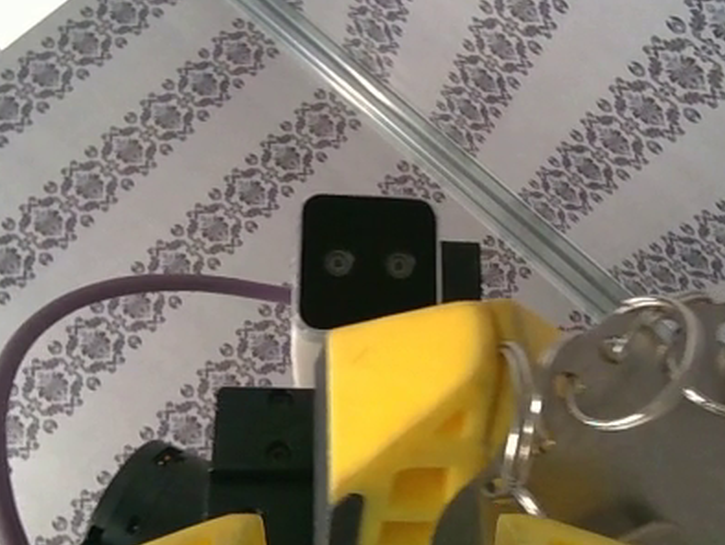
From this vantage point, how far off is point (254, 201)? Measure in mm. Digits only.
840
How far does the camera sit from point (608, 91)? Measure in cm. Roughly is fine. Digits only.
61
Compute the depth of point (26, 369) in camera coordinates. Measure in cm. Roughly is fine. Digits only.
77
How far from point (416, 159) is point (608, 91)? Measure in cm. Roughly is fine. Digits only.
30
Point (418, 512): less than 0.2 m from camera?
Yep
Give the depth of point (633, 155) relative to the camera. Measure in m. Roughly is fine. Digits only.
0.65
